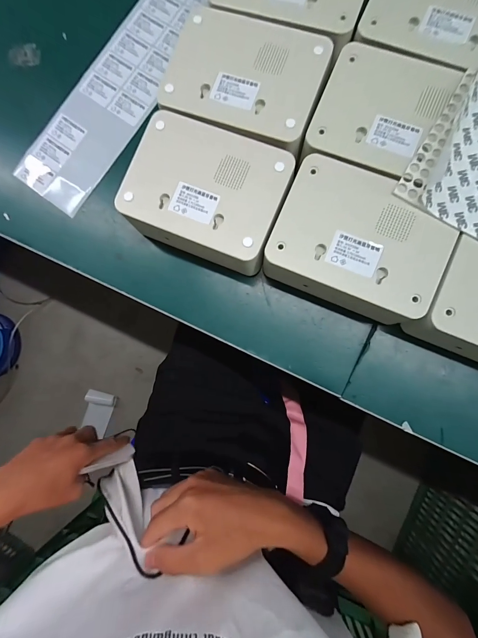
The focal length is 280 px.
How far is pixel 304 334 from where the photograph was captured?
0.286m

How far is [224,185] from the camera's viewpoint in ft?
0.814

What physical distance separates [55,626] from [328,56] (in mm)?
545

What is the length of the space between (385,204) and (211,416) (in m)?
0.365

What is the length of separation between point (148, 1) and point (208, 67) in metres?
0.170

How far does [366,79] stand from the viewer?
244 mm

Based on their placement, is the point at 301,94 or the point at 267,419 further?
the point at 267,419

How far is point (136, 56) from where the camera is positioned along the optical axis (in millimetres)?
322

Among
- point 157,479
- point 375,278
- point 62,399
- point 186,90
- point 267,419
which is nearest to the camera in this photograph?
point 375,278

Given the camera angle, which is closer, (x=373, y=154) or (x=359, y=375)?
(x=373, y=154)

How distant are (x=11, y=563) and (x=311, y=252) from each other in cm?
41.8

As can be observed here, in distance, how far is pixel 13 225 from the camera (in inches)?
12.48

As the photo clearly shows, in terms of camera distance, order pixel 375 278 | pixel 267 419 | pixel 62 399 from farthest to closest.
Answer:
pixel 62 399 > pixel 267 419 > pixel 375 278

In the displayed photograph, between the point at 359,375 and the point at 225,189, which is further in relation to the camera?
the point at 359,375

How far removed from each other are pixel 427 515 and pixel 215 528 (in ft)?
2.951

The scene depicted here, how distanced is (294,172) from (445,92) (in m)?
0.138

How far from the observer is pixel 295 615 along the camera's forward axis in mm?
240

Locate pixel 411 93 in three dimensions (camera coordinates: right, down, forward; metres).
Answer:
(0.147, -0.191, 0.239)

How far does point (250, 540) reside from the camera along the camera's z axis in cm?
25.8

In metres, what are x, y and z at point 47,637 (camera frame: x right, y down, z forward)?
(-0.158, 0.263, 0.233)

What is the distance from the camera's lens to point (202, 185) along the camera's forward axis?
24.9cm

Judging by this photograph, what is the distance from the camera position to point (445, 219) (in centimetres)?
22.6

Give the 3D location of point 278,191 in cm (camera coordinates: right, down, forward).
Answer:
(3.4, -11.0, 24.4)
